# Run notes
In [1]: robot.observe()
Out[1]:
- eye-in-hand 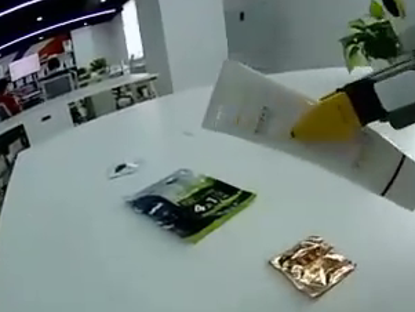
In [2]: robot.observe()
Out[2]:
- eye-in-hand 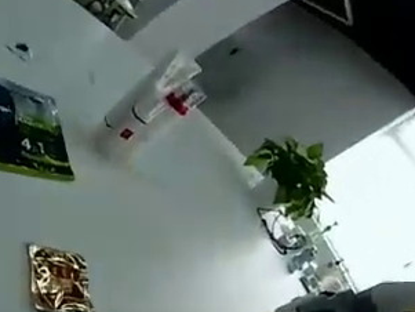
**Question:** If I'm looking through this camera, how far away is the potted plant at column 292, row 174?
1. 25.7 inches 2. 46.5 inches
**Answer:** 2

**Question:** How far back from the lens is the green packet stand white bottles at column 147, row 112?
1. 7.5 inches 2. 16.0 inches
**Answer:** 2

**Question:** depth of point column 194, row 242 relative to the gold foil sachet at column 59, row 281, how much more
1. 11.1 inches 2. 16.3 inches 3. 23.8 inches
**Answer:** 1

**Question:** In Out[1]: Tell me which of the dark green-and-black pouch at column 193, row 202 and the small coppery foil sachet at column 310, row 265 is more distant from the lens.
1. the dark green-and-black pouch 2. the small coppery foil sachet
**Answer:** 1

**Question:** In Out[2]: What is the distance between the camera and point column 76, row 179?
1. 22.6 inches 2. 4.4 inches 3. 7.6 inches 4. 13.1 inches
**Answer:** 4

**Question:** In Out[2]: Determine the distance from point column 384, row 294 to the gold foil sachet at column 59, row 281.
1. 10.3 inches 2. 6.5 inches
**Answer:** 1

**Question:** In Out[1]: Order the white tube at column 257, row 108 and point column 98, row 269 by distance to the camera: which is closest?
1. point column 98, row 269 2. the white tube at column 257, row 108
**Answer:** 2

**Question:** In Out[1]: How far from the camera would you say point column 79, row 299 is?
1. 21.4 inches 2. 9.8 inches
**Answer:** 2

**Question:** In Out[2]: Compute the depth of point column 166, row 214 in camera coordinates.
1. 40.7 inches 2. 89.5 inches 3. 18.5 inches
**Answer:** 3

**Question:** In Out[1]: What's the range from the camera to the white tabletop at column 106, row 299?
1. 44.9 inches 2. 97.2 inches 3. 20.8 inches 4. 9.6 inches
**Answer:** 4

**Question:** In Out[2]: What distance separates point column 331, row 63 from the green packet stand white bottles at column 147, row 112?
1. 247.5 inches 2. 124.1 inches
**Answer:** 2

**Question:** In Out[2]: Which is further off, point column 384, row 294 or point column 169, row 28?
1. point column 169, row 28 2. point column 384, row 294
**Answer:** 1

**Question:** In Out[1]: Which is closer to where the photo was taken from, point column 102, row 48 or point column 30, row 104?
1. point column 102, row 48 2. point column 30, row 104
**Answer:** 2

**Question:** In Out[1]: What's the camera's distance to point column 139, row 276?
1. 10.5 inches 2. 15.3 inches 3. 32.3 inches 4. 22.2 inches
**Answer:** 1

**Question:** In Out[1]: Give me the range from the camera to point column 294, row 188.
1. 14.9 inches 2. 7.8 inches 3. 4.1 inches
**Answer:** 1

